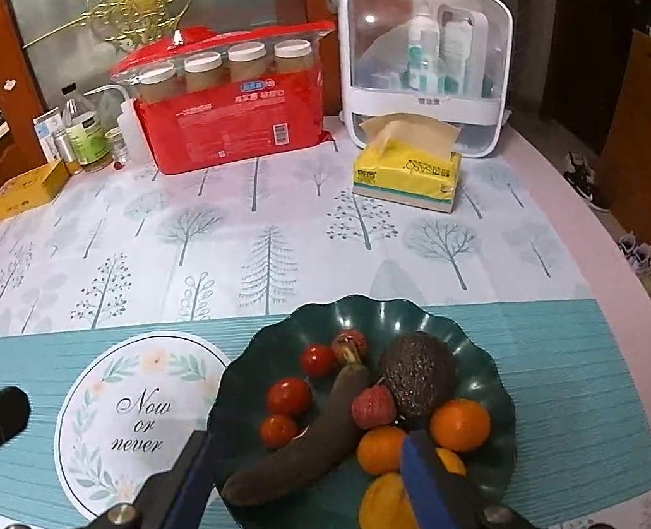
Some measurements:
From the look of it, pixel (432, 45) is 542 mm from the camera.
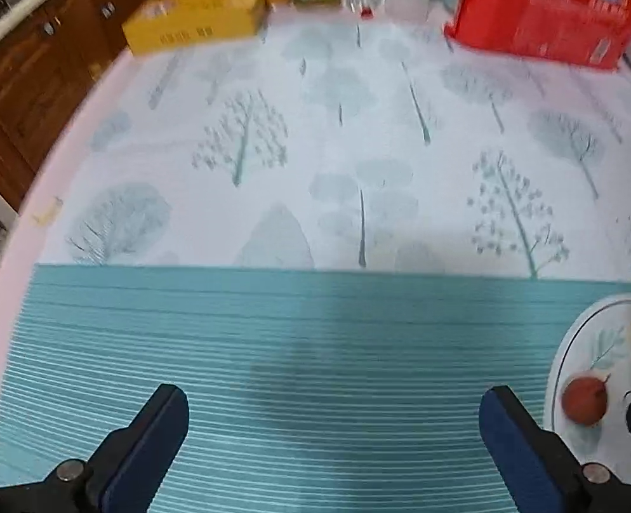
From the look of it, pixel (486, 39) is 388 mm from the camera.
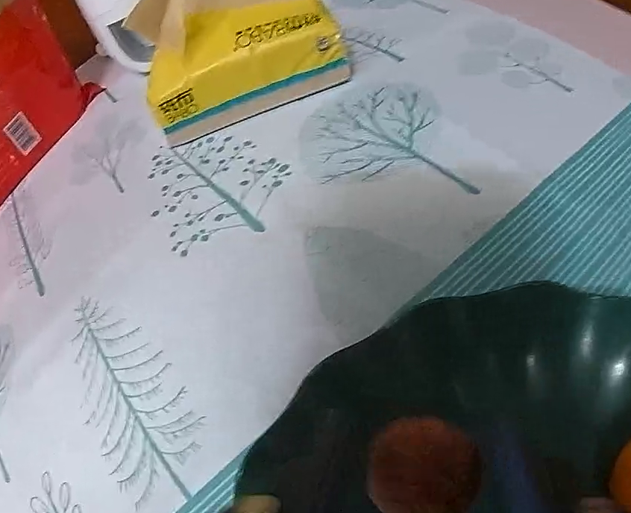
From the look of it, pixel (237, 60) is 270 mm from the camera.
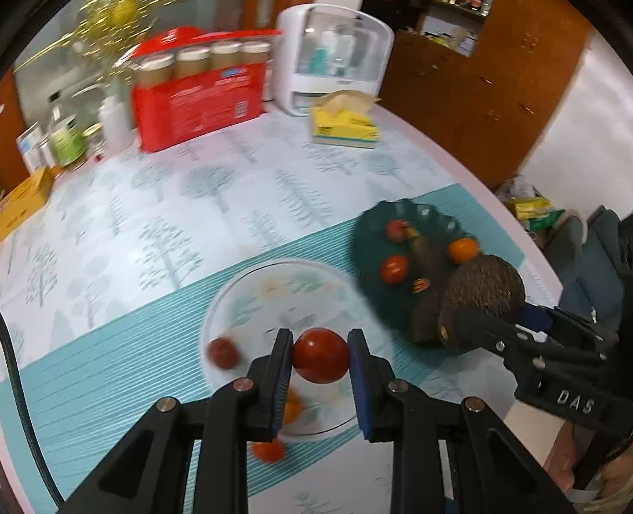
From the look of it, pixel (497, 325) is 107 mm from the camera.
